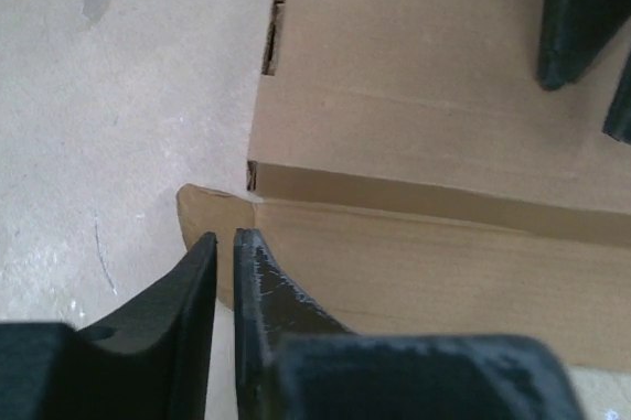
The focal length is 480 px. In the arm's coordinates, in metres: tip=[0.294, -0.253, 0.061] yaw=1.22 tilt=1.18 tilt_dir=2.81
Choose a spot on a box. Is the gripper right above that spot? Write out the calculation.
Box: pixel (427, 149)
Spot straight below the gripper: (240, 257)
Error right in the image ≈ 0.063 m
Error up in the image ≈ 0.027 m
Image right, in the arm's axes = (cos(yaw), sin(yaw)) = (cos(1.22), sin(1.22)) = (0.344, 0.939)
Image up, in the arm's axes = (-sin(yaw), cos(yaw)) = (-0.939, 0.344)
Move = error right · image right + error up · image up = 0.063 · (0.344, 0.939) + 0.027 · (-0.939, 0.344) = (-0.004, 0.068) m
New position = tip + move = (0.294, -0.253) + (-0.004, 0.068) = (0.290, -0.185) m
Length of the move = √((-0.004)² + 0.068²) = 0.068 m
Lined up (within 0.02 m)? 0.068 ≥ 0.02, so no
